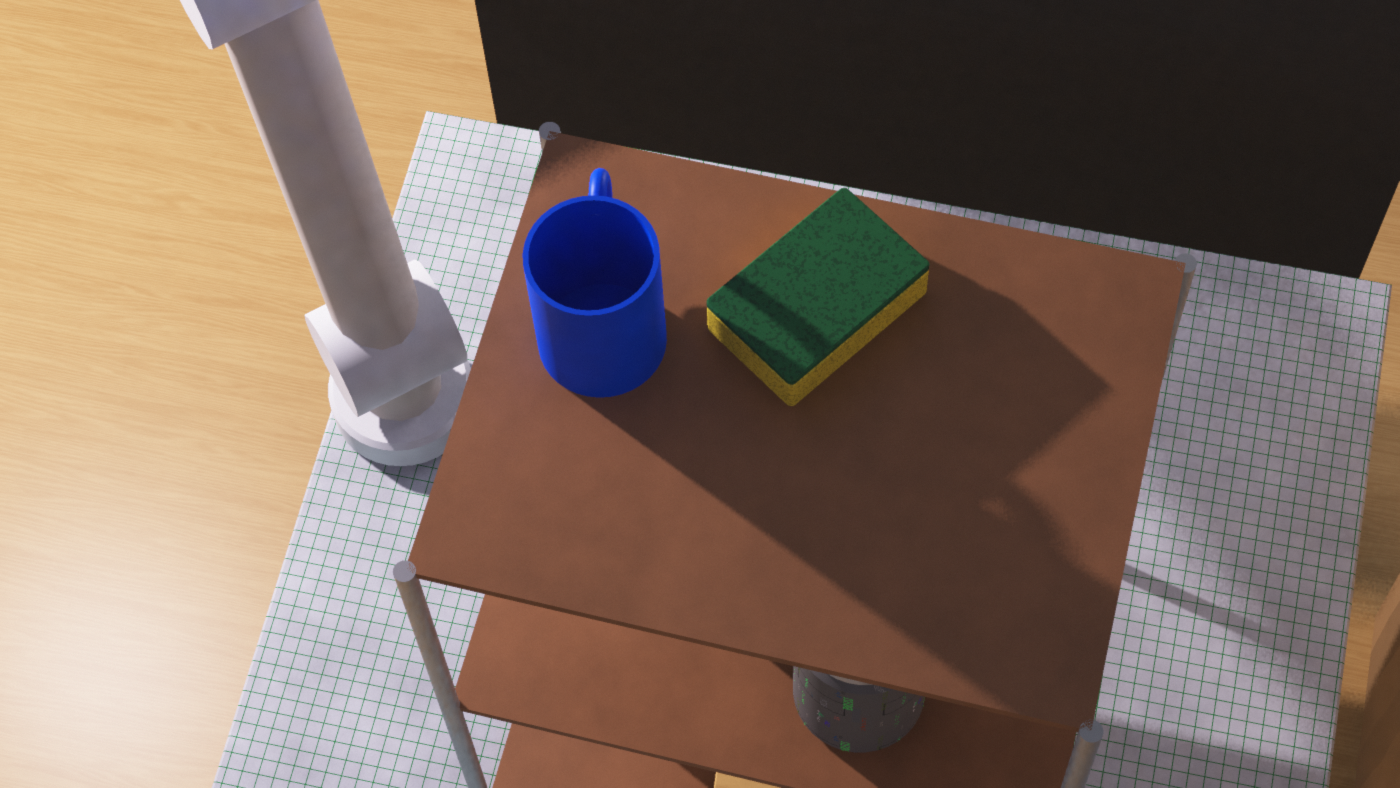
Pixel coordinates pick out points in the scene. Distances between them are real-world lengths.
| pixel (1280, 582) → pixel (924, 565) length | 2 feet |
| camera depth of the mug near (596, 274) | 5 feet |
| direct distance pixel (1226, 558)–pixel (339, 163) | 2 feet |
